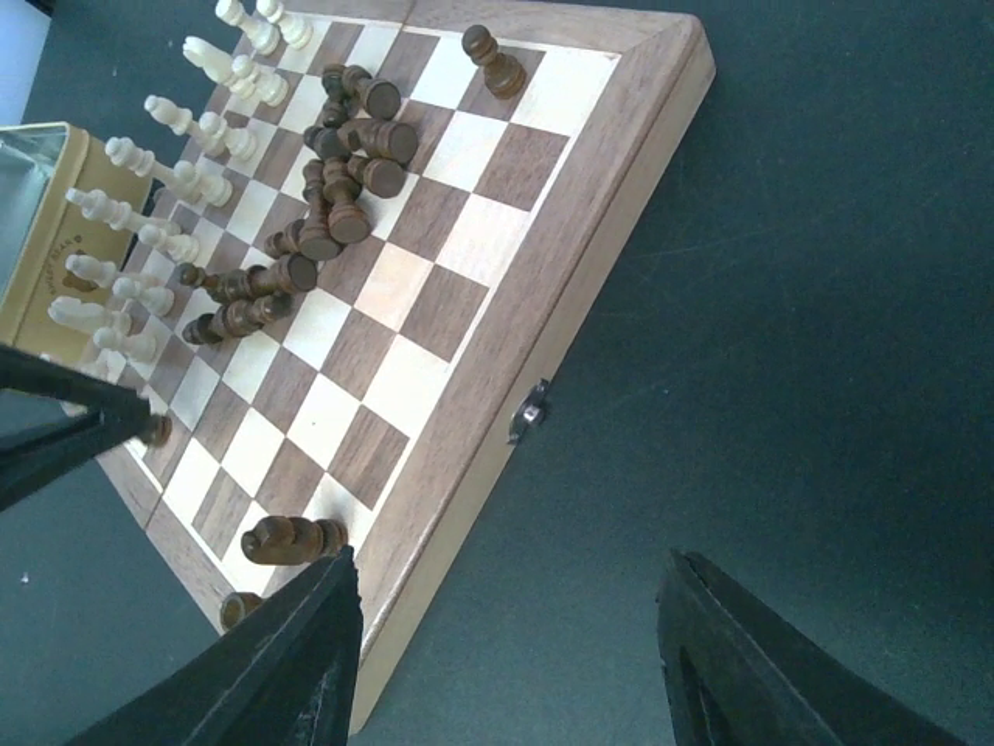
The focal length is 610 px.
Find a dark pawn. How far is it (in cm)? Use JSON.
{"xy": [378, 174], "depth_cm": 24.5}
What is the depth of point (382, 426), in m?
0.229
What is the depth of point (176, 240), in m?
0.320
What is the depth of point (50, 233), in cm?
38.5
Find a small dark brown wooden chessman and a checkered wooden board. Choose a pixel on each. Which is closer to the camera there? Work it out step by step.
Small dark brown wooden chessman: pixel (505, 76), depth ≈ 22.9 cm
Checkered wooden board: pixel (298, 418), depth ≈ 25.4 cm
Compare the depths: 22.9 < 25.4
Closer: small dark brown wooden chessman
